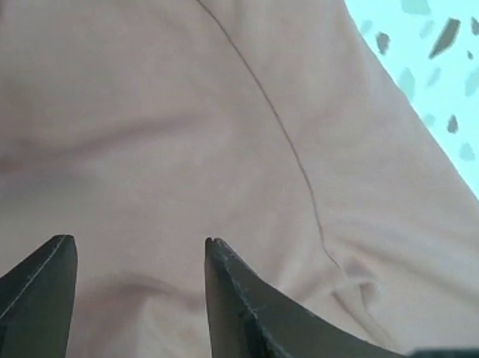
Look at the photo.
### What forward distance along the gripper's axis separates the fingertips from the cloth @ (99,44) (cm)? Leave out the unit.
9.0

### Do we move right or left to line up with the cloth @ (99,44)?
left

